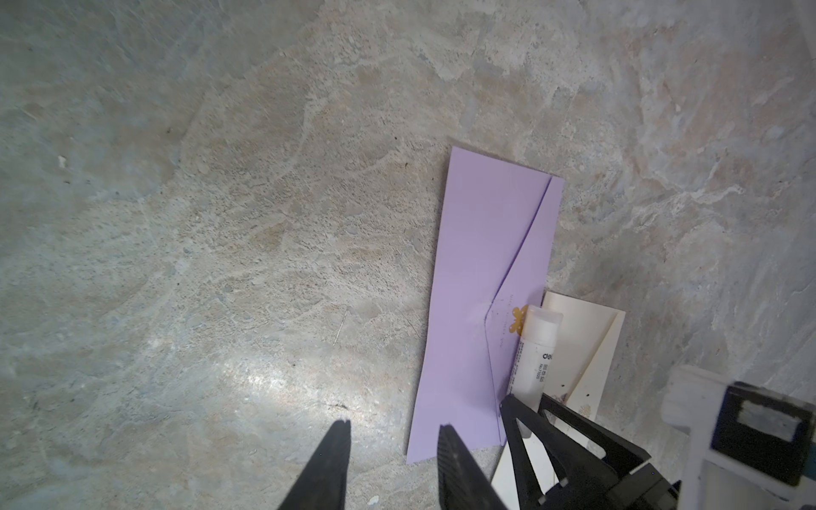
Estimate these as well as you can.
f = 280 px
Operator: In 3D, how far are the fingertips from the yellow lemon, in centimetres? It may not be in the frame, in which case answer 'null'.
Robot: null
Operator: Do you have the white glue stick in sight? Reply YES or NO.
Robot: YES.
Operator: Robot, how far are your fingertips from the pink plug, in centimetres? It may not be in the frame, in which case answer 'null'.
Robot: null
